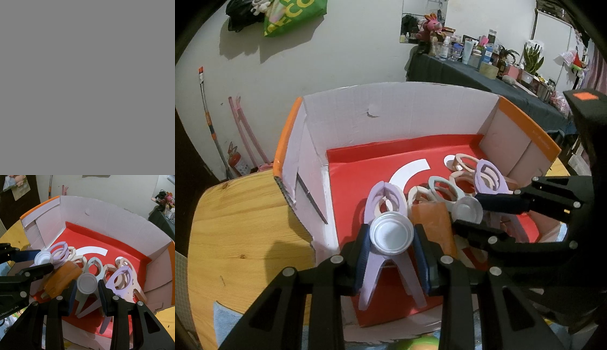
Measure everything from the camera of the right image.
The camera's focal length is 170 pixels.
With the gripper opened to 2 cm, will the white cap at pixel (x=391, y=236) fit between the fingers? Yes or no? no
